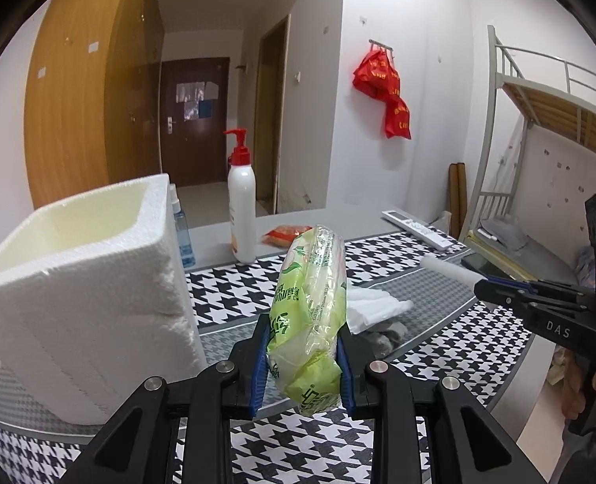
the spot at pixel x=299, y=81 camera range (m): 1.5
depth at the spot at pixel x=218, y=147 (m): 3.4
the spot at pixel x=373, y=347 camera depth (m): 0.2
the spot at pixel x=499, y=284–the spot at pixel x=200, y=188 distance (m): 3.7
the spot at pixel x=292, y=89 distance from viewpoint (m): 1.6
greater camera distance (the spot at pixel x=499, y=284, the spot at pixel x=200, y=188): spot at pixel x=200, y=188
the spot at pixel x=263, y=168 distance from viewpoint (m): 2.8
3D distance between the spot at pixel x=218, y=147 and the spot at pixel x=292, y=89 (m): 2.1
